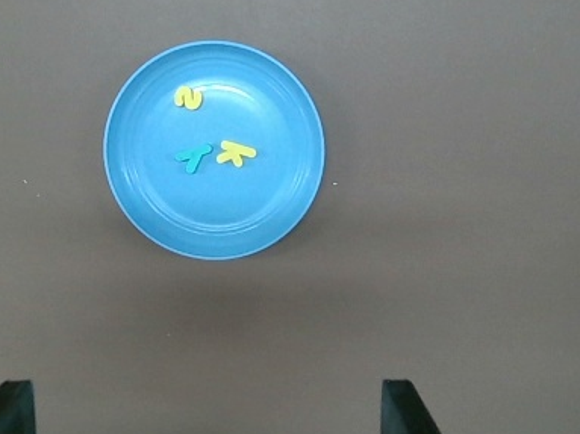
would the blue plate be more than 6 in across Yes
Need depth of the blue plate from the camera. In inches, please. Leave out the unit. 21.3
